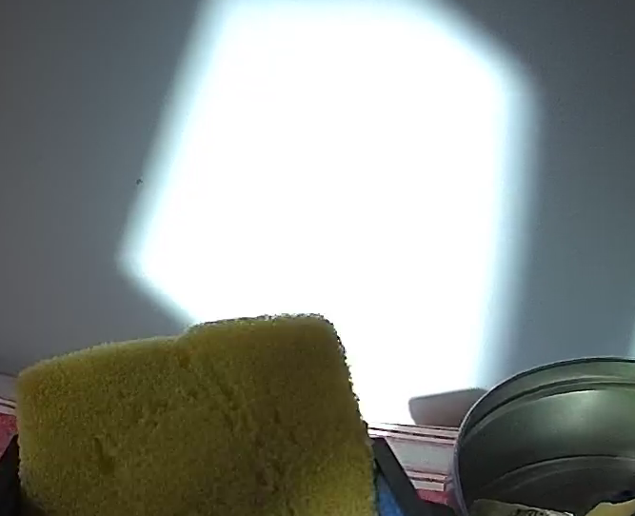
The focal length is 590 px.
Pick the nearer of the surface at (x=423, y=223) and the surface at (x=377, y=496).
the surface at (x=377, y=496)
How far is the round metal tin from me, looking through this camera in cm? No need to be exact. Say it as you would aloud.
thirty-four centimetres
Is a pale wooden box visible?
no
